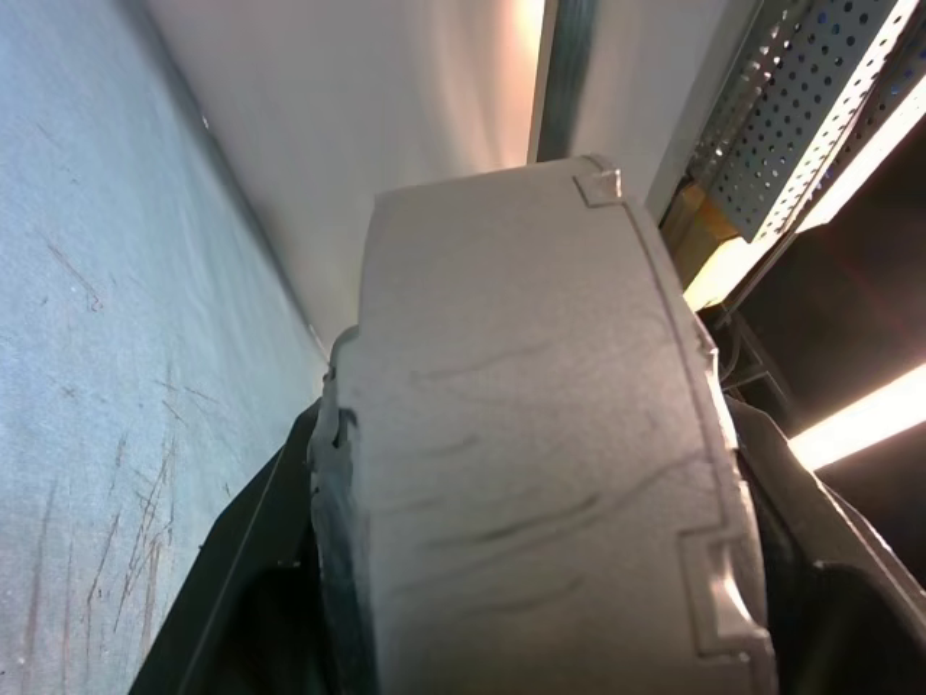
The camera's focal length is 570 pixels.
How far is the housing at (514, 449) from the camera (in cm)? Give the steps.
Physical span ~ 4.9 cm
Edge pixels: (311, 481), (730, 417)
Span in the image = sqrt((730 - 311)**2 + (481 - 417)**2) = 424 px
Distance from the camera = focal length * physical span / span in the image = 570 * 4.9 / 424 = 6.6 cm
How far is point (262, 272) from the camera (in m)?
0.665
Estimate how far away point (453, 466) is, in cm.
6.1
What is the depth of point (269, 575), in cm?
6.3
